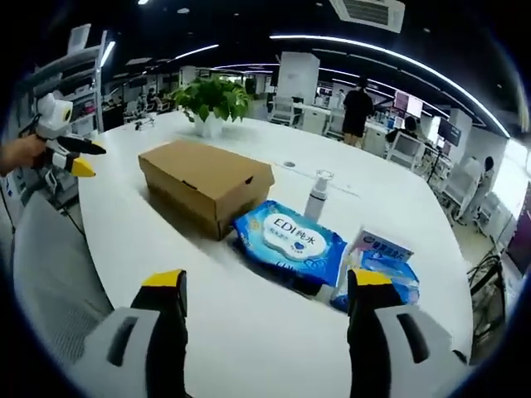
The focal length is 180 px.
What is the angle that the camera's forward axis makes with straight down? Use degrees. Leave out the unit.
54
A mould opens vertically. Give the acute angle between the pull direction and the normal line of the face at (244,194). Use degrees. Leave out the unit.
87
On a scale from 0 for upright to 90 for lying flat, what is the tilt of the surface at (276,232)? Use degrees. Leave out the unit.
90
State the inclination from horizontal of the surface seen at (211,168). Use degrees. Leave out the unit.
1
